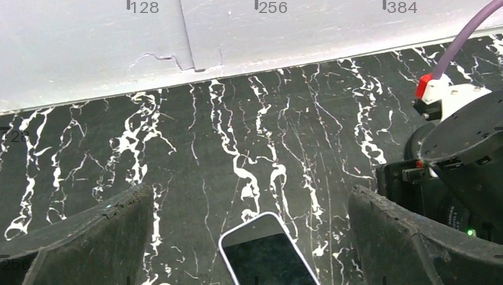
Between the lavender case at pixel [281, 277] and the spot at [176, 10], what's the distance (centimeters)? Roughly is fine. In the real scene, the lavender case at pixel [281, 277] and the spot at [176, 10] are separated by 36 centimeters, point to point.
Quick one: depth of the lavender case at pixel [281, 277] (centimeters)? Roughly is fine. The lavender case at pixel [281, 277] appears at a camera distance of 33 centimeters.
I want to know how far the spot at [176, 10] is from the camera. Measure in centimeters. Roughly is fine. From the lens, the spot at [176, 10] is about 44 centimeters away.
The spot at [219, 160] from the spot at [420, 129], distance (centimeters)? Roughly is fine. The real-world distance between the spot at [219, 160] and the spot at [420, 129] is approximately 27 centimeters.
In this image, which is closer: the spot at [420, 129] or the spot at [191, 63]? In this photo, of the spot at [420, 129] and the spot at [191, 63], the one closer to the camera is the spot at [420, 129].
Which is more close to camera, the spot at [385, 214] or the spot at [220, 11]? For the spot at [385, 214] versus the spot at [220, 11], closer to the camera is the spot at [385, 214].
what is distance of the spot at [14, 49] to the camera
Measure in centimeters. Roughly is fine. The camera depth at the spot at [14, 49] is 44 centimeters.
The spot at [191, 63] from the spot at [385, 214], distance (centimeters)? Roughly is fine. The spot at [191, 63] and the spot at [385, 214] sit about 45 centimeters from each other.
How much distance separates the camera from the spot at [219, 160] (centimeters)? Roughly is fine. From the look of it, the spot at [219, 160] is 43 centimeters from the camera.
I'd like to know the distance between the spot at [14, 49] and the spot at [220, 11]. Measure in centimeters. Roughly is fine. Measured point to point, the spot at [14, 49] and the spot at [220, 11] are 28 centimeters apart.
